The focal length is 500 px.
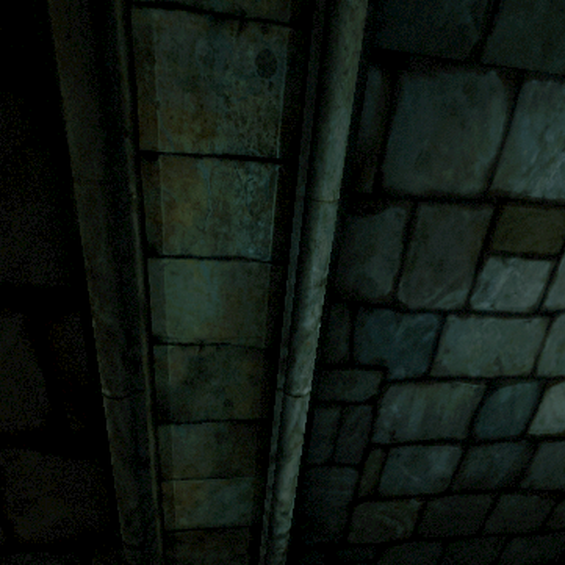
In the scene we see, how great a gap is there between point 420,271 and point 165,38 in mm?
1004

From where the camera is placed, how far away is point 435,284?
1644 mm

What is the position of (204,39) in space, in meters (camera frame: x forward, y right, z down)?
(0.95, -0.13, -0.41)

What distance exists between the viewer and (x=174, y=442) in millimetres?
1326

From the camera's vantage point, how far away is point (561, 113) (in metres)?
1.47

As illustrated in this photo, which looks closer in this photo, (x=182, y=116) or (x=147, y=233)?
(x=182, y=116)

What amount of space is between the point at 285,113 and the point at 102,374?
0.71 metres

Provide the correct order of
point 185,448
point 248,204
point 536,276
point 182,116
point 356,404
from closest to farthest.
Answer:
point 182,116
point 248,204
point 185,448
point 536,276
point 356,404

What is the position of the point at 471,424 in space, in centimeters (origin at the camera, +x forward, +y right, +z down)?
(196, 78, 59)

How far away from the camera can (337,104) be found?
1.00 metres

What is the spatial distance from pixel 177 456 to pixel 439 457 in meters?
1.19

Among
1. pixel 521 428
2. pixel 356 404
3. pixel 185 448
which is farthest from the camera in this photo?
pixel 521 428

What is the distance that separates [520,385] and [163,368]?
1.41 m

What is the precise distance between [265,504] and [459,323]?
905 millimetres

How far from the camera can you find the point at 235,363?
4.07 ft

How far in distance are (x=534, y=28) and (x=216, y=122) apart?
929mm

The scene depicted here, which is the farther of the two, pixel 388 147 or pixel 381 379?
pixel 381 379

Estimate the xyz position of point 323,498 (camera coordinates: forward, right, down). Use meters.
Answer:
(2.03, 0.17, 0.93)

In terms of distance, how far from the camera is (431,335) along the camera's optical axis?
173cm

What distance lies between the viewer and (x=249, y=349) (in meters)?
1.23

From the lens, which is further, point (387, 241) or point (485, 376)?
point (485, 376)

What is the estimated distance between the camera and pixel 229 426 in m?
1.32

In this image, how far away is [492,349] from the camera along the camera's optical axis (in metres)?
1.79
